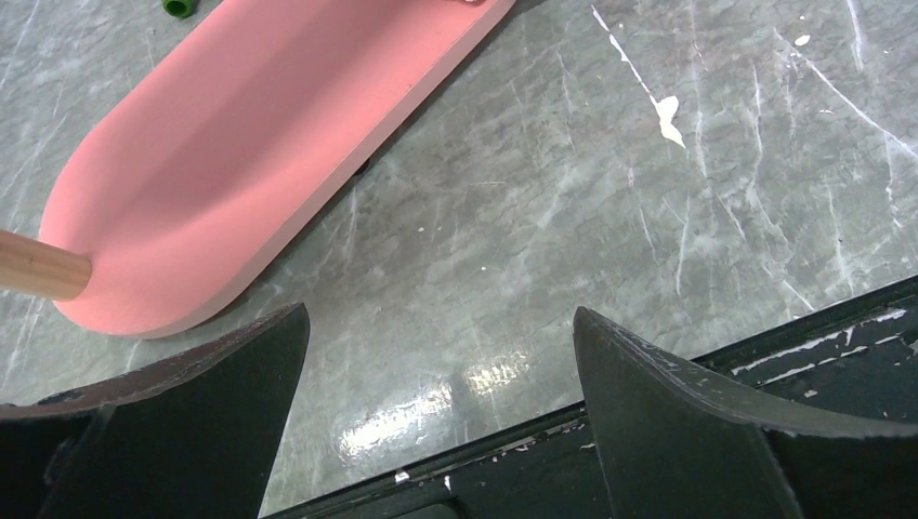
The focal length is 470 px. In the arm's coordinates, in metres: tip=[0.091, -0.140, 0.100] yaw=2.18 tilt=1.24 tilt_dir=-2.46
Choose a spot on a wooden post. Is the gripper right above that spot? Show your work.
Wooden post: at (42, 270)
Spot straight below the gripper: (481, 360)
Error right in the picture ≈ -0.235 m
Error up in the picture ≈ 0.044 m
Picture right, in the arm's axes = (cos(yaw), sin(yaw)) = (cos(2.18), sin(2.18)) = (-0.572, 0.820)
Picture up, in the arm's axes = (-sin(yaw), cos(yaw)) = (-0.820, -0.572)
Move = error right × picture right + error up × picture up = -0.235 × (-0.572, 0.820) + 0.044 × (-0.820, -0.572) = (0.098, -0.218) m
Goal = tip + move = (0.091, -0.140) + (0.098, -0.218) = (0.189, -0.358) m
Distance to move = √(0.098² + (-0.218)²) = 0.239 m
Lined up (within 0.02 m)? 0.239 ≥ 0.02, so no
